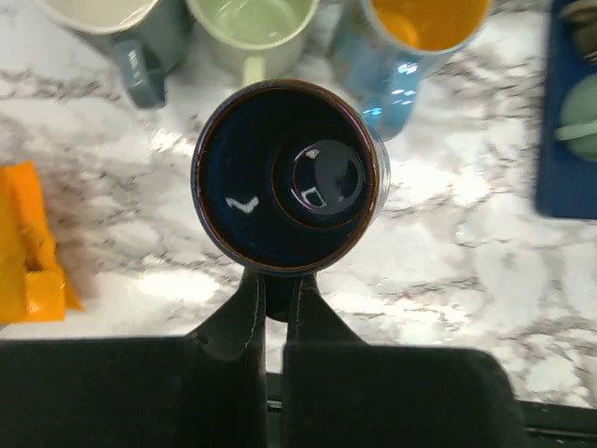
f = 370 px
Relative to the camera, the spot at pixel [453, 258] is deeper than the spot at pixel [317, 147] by 0.183 m.
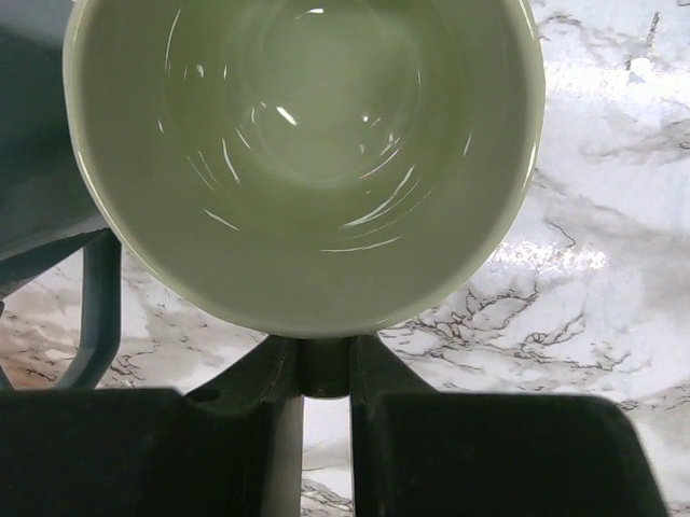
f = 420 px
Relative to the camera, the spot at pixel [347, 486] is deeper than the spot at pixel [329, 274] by 0.121 m.
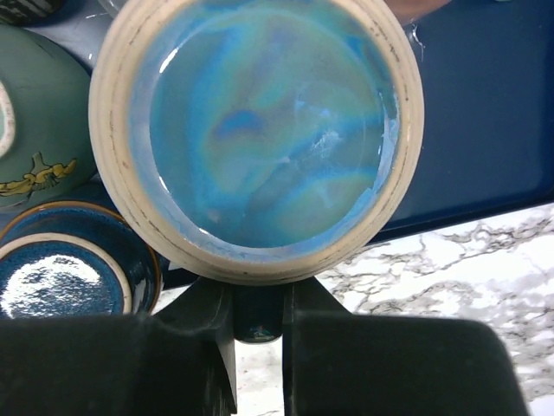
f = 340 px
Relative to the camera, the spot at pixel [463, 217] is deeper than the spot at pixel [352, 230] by 0.132 m.
